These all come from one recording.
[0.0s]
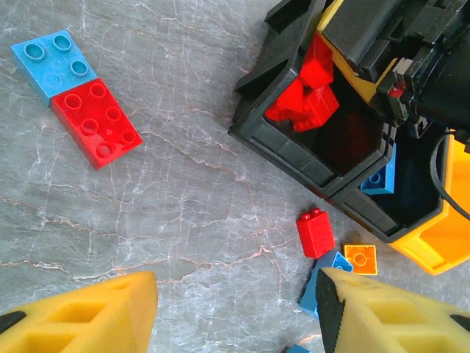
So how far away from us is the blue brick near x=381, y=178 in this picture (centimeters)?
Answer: roughly 33.9 centimeters
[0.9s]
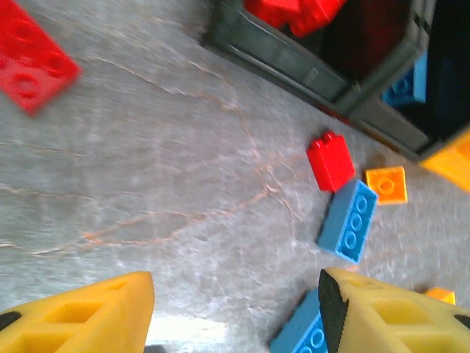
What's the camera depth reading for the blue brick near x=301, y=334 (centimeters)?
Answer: roughly 21.1 centimeters
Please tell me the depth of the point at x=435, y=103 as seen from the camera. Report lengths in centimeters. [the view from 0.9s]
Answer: roughly 27.5 centimeters
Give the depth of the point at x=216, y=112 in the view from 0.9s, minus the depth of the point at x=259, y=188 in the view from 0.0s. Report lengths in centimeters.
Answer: -6.9 centimeters
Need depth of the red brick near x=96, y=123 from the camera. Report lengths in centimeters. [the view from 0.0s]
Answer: roughly 17.2 centimeters
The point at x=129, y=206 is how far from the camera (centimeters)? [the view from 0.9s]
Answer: roughly 16.9 centimeters
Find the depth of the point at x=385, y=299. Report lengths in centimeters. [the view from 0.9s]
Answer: roughly 6.9 centimeters
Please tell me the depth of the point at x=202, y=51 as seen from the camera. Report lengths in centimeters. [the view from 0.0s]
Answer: roughly 24.8 centimeters
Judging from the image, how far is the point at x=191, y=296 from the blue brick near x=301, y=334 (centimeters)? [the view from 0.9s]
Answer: roughly 8.9 centimeters
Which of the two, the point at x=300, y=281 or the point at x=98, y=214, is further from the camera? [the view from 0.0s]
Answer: the point at x=300, y=281
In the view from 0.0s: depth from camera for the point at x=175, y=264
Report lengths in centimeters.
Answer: roughly 21.5 centimeters
